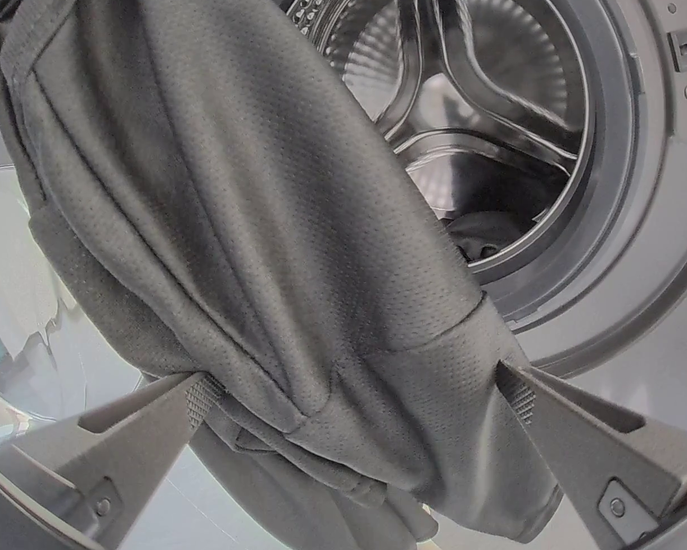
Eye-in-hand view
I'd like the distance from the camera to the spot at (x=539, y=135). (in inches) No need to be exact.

13 inches

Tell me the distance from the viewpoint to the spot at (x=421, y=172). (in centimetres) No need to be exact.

45 centimetres

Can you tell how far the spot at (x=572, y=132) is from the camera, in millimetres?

314 millimetres

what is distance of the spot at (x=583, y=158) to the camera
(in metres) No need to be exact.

0.16 metres

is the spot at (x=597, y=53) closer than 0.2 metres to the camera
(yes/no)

Yes

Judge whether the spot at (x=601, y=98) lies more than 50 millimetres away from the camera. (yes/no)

Yes

